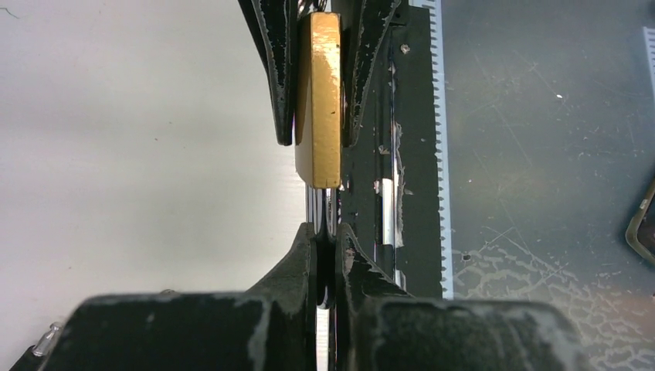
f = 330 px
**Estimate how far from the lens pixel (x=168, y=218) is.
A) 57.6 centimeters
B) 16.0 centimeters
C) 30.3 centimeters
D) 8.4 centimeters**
C

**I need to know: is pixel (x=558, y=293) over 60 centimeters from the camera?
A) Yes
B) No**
B

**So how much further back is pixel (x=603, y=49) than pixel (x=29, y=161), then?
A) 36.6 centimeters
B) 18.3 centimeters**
B

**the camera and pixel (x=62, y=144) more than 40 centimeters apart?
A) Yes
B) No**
B

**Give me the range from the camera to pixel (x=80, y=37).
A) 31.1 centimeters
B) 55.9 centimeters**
A

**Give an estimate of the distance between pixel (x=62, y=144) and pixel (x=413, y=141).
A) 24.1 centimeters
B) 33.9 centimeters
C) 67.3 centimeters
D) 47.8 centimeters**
B

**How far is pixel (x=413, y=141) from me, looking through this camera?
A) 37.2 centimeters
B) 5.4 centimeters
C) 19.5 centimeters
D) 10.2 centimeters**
A

